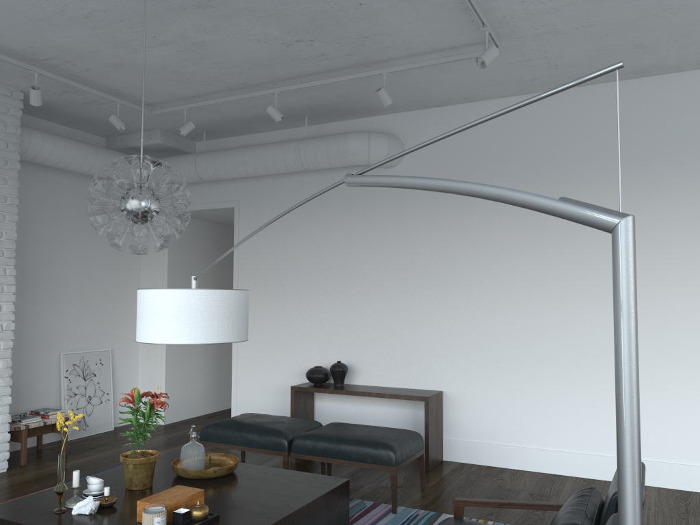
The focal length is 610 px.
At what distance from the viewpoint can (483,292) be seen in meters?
5.36

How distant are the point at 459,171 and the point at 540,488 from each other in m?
2.75

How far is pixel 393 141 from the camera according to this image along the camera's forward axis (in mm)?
5633

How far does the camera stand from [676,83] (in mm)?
4770

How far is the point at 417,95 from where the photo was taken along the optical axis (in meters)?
5.32

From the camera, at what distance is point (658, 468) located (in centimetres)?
466

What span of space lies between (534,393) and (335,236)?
238cm

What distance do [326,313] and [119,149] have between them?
2988 millimetres

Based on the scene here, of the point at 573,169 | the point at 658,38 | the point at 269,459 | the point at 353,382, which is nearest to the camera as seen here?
the point at 658,38

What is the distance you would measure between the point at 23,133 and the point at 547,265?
4.71 metres

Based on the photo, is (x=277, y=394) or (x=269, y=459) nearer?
(x=269, y=459)

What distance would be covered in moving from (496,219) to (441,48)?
1.66m

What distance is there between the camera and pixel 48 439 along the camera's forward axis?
6.02m

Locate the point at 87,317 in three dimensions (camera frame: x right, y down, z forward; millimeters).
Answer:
(-2809, 590, 6496)

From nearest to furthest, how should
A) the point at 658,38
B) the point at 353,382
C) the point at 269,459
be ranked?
the point at 658,38, the point at 269,459, the point at 353,382

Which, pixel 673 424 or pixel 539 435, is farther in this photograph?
pixel 539 435

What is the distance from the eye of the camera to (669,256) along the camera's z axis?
4.72m

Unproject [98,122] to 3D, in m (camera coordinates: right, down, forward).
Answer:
(-2.57, -1.42, 6.18)

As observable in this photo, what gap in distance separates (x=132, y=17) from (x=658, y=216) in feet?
13.5

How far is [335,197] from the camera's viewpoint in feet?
19.9

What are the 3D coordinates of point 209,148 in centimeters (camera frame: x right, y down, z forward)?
(-158, -128, 684)

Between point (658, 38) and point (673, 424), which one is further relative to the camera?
point (673, 424)

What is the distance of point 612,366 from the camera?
15.9 ft
